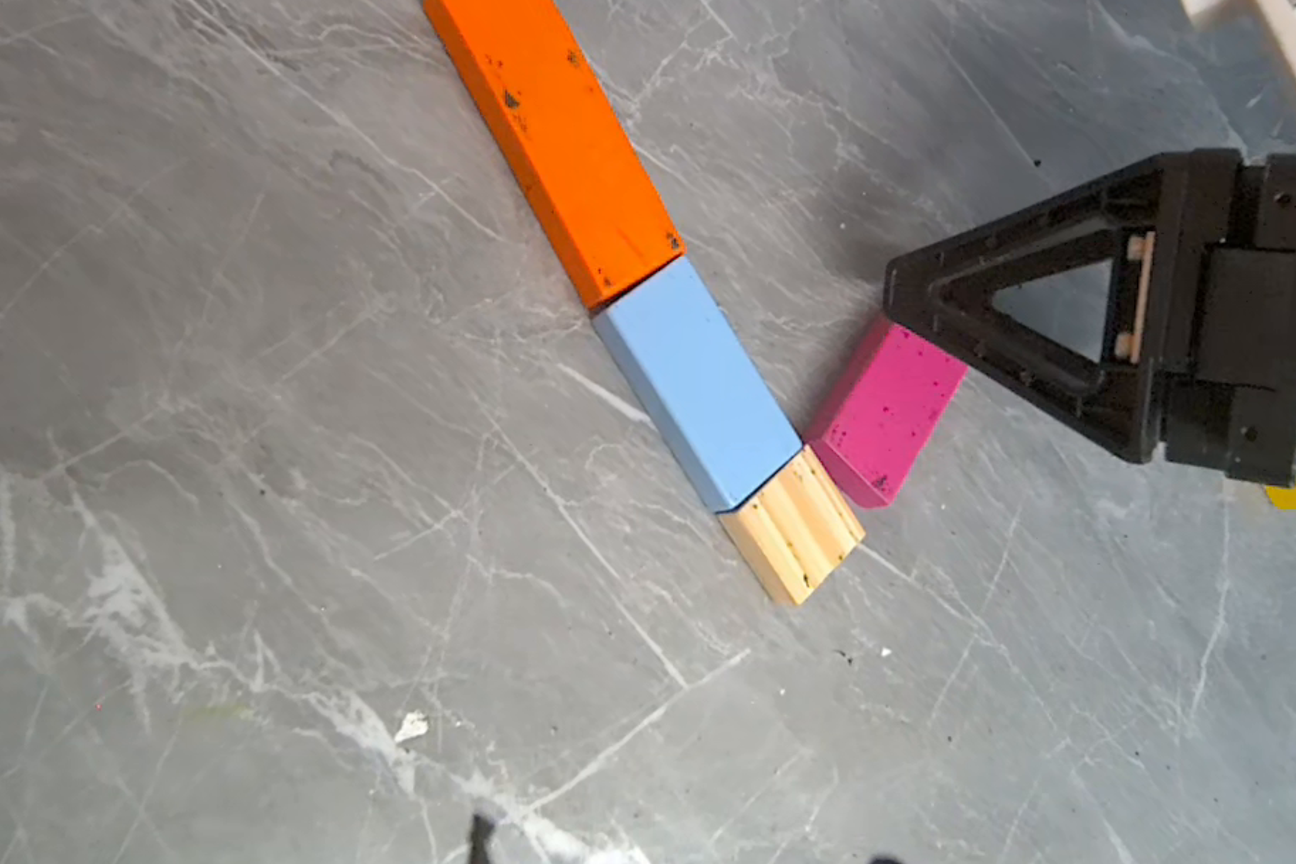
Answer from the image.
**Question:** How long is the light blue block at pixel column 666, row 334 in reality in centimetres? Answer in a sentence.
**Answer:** It comes to about 6.0 centimeters.

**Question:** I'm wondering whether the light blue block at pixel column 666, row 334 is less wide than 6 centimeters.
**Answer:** yes

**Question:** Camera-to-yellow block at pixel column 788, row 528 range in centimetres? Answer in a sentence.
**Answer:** It's about 26.0 centimeters away.

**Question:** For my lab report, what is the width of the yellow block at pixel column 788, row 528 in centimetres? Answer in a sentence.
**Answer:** I'd estimate 3.2 centimeters.

